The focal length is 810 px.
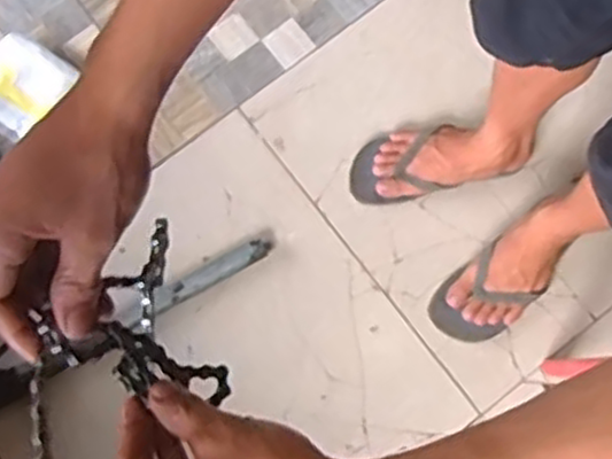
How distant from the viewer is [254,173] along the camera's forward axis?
1.291 metres

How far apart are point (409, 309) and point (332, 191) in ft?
0.709

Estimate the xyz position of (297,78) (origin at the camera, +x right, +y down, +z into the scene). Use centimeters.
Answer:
(-1.3, -24.7, 129.8)

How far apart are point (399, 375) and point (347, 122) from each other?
1.306 ft

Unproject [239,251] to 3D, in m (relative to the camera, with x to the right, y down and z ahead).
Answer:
(-0.101, 0.032, 1.228)

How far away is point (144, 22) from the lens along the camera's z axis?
384 millimetres

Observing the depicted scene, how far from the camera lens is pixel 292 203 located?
127.4cm

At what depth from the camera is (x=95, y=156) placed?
0.394 m

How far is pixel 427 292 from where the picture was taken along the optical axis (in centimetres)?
123.9

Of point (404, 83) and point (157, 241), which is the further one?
point (404, 83)

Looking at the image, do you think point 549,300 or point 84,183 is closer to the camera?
point 84,183

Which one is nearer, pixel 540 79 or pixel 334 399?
pixel 540 79

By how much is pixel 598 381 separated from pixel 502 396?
0.861 meters

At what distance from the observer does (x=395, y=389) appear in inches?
47.51

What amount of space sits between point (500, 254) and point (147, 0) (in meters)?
0.893

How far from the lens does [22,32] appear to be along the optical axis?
4.328 ft

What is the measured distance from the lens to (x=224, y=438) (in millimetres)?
405

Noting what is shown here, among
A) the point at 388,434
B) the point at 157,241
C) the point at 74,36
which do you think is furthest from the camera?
the point at 74,36

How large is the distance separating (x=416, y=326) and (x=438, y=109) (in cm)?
34.2

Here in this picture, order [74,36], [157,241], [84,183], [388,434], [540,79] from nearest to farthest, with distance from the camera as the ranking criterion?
[84,183] → [157,241] → [540,79] → [388,434] → [74,36]

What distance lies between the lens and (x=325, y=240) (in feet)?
4.123

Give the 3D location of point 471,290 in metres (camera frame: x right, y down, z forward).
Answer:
(0.243, 0.088, 1.201)

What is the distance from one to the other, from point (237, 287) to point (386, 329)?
9.22 inches
